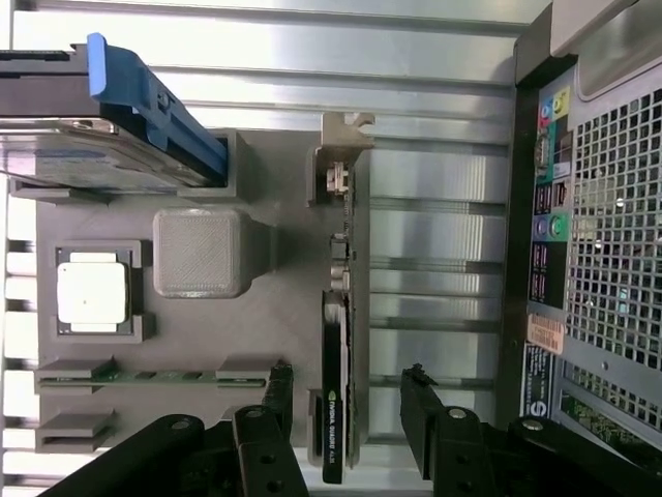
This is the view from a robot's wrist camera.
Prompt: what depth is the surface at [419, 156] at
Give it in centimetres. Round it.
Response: ~27 centimetres

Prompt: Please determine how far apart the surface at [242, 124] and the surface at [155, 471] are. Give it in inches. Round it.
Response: ~9 inches

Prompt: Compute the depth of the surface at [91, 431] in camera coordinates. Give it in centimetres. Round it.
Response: ~24 centimetres

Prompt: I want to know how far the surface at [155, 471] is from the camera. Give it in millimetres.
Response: ~83 millimetres

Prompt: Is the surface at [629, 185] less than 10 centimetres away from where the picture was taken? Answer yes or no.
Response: No

